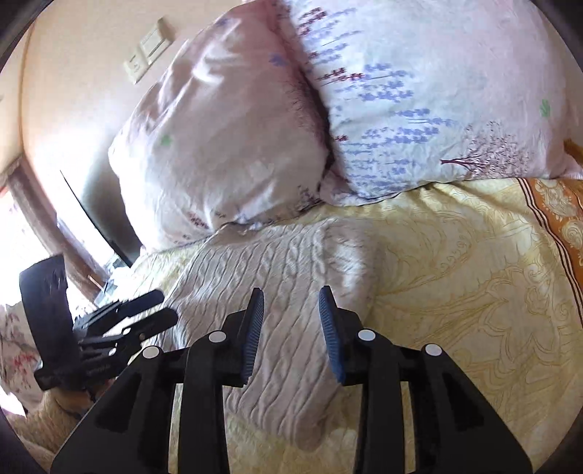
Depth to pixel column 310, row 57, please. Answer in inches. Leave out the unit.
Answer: 8.9
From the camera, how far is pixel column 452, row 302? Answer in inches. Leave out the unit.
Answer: 5.8
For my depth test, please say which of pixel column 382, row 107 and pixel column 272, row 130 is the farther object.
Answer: pixel column 272, row 130
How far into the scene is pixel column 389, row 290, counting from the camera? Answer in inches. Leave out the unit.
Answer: 7.5
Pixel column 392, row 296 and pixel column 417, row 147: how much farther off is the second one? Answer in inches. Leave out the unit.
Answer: 1.3
